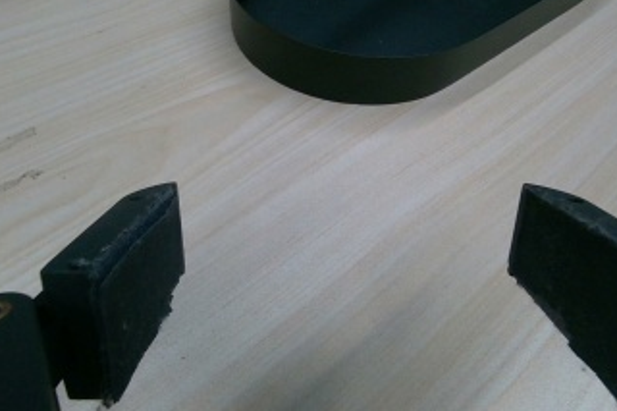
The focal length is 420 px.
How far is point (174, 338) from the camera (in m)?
0.147
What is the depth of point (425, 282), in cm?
16.3
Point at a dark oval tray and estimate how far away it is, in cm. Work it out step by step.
Pixel: (365, 24)
Opposite edges: (232, 26), (540, 26)
Apparent size = 540 − 232 = 308 px
True size ≈ 19.0 cm
Distance from the camera = focal length × true size / apparent size = 420 × 19.0 / 308 = 25.9 cm
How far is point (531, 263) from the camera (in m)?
0.091
